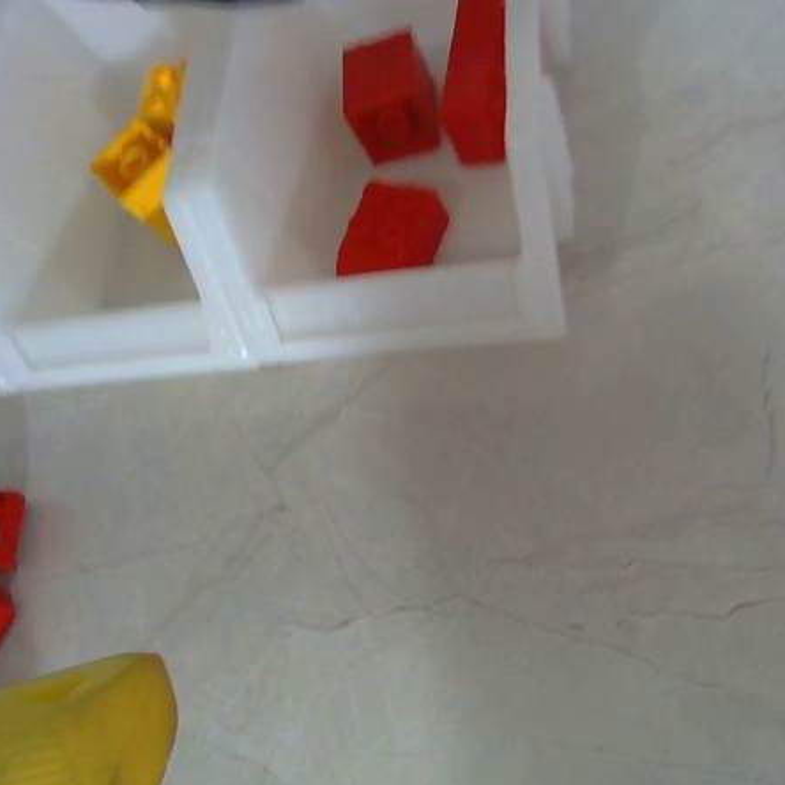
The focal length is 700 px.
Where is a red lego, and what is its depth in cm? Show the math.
Pixel: (400, 221)
Edges: (348, 226), (443, 238)
Size in the image = sqrt((443 - 348)^2 + (238 - 226)^2) = 96 px
True size: about 3.8 cm
Depth = focal length * true size / size in the image = 700 * 3.8 / 96 = 27.7 cm
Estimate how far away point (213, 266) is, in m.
0.24
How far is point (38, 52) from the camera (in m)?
0.31
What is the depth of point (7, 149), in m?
0.29
